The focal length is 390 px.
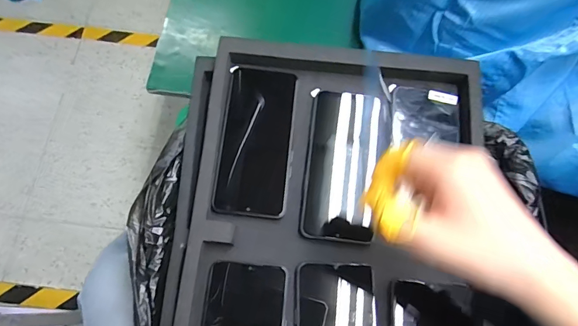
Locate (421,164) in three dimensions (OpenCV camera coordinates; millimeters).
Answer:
(77, 1, 230)

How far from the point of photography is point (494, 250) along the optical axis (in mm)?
221

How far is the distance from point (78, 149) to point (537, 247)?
111.7cm

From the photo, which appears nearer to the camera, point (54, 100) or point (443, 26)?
point (443, 26)

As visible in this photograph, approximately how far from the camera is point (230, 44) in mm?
439

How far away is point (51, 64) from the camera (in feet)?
3.82

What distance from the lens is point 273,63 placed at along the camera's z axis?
450mm

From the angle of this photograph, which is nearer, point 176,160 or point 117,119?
point 176,160

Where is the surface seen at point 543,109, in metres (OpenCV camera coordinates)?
(0.329, -0.070, 0.511)

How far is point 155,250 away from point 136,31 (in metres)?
0.98

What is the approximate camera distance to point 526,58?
42.9cm

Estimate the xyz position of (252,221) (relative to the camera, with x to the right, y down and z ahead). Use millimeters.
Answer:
(-37, 60, 402)

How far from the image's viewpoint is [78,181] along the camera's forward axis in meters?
1.05

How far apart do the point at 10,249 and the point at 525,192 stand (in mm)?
1126

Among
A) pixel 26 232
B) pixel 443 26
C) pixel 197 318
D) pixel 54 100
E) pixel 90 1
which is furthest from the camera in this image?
pixel 90 1

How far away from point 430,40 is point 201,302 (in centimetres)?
42.6

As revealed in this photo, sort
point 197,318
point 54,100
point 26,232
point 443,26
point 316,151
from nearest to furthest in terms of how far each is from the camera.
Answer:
point 197,318 < point 316,151 < point 443,26 < point 26,232 < point 54,100

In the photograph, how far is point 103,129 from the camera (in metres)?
1.09

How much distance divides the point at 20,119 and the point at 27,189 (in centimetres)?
21.1

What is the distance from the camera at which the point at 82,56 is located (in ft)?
3.85

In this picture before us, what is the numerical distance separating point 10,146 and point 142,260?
0.90 meters

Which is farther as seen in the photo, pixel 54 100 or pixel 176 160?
pixel 54 100

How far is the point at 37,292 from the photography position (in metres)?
0.95
